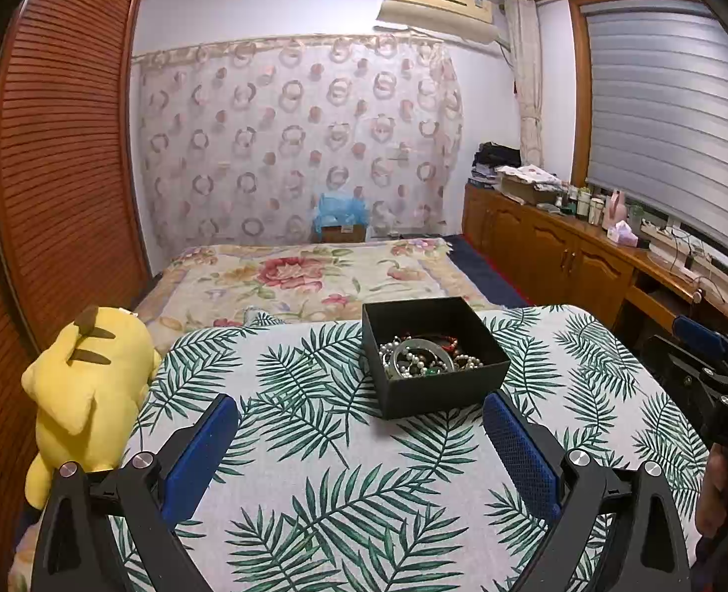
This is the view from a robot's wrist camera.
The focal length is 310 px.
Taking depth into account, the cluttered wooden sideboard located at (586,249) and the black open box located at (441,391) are 1410 mm apart.
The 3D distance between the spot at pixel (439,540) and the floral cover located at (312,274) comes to 1101 mm.
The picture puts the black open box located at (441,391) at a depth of 267 mm.
